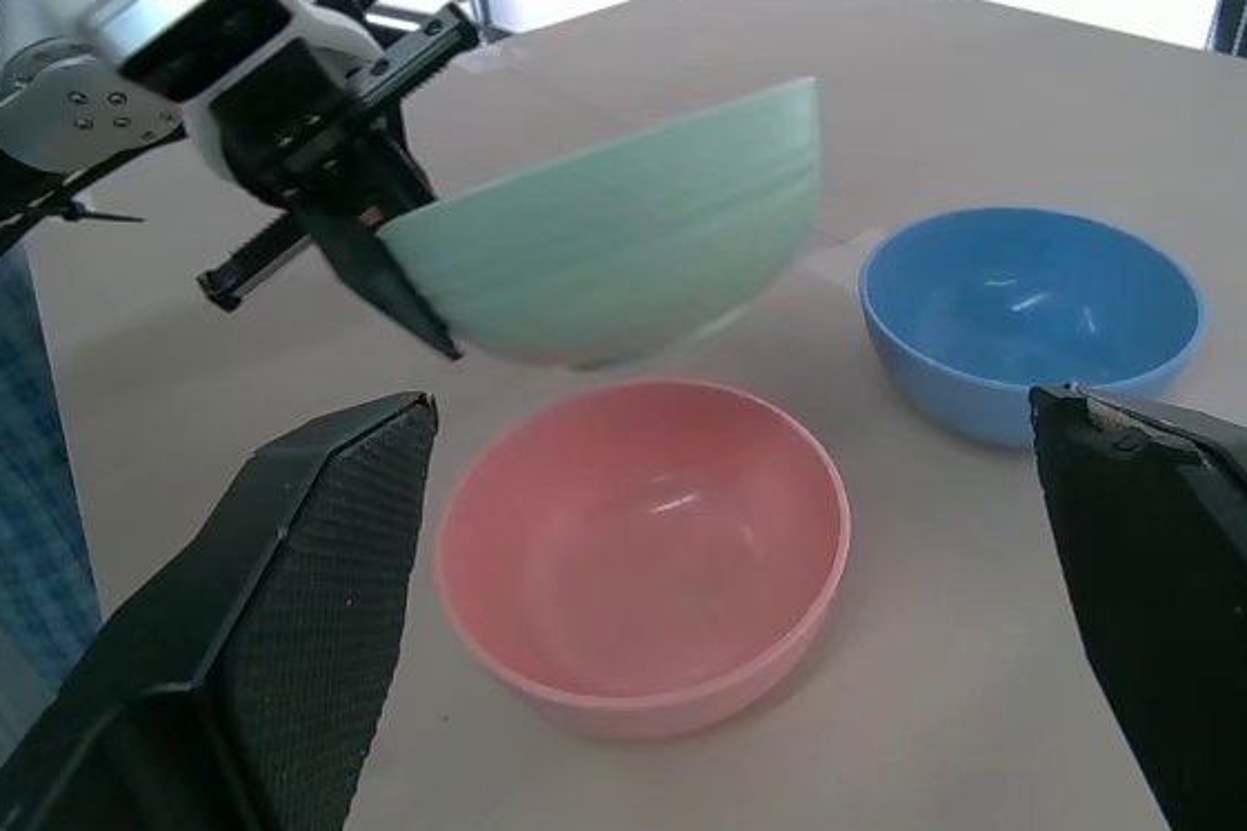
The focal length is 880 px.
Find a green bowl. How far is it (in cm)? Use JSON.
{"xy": [619, 245], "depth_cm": 23.1}
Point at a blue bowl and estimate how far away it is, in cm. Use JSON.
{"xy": [1032, 323], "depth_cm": 39.7}
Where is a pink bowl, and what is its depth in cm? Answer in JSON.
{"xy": [645, 558], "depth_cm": 31.3}
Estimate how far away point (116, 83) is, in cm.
27.2
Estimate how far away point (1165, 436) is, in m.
0.08
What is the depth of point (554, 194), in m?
0.22
